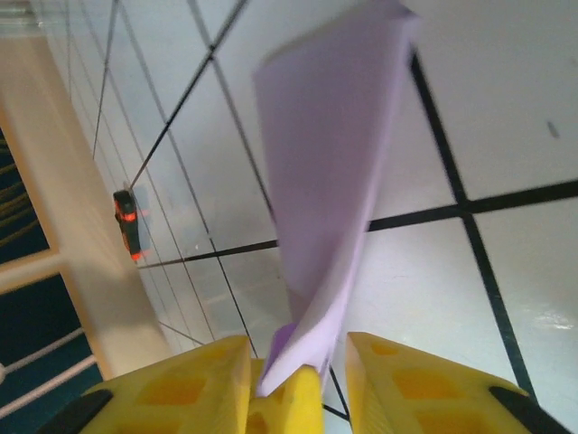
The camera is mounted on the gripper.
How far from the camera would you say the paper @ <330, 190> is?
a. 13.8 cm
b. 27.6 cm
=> a.
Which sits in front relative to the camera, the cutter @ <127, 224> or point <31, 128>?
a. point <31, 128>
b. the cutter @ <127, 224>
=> b.
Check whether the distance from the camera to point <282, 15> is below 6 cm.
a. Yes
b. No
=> b.
